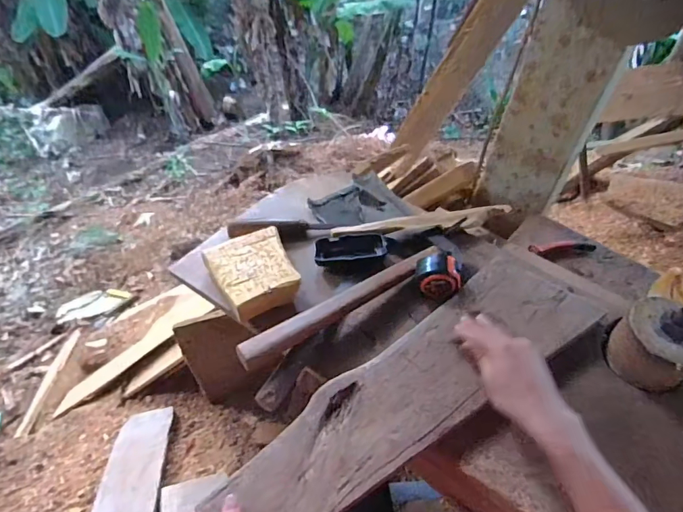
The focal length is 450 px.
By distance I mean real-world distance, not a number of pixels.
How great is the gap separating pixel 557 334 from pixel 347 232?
1.143ft

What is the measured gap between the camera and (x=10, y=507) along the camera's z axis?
52.51 inches

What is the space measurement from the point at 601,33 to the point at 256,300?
2.159 feet

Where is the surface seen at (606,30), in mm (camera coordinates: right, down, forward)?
(405, -340, 681)

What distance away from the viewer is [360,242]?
2.371 feet

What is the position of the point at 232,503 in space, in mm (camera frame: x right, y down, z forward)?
(-109, 251, 448)

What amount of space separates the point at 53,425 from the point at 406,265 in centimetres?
162.2

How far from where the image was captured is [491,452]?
0.52 metres

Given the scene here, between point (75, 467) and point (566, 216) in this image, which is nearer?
point (75, 467)

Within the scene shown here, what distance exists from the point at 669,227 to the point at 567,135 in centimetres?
144.3

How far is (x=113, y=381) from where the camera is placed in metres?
1.76

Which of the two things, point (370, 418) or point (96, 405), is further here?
point (96, 405)

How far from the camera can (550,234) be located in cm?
86.8

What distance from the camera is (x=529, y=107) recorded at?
830mm

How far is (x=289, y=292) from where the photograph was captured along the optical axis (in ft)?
2.13

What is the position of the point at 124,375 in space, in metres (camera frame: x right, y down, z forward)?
(-0.818, 0.461, 1.743)

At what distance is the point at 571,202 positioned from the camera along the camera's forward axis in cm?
241.7

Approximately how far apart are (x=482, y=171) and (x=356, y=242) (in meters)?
0.43

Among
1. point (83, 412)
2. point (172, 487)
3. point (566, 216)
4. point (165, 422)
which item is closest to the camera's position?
point (172, 487)

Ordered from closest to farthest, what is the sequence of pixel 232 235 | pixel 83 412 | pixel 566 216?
pixel 232 235 → pixel 83 412 → pixel 566 216

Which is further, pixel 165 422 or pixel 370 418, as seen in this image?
pixel 165 422

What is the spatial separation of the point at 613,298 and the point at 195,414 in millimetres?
1222

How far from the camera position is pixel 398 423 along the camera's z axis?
51.8cm
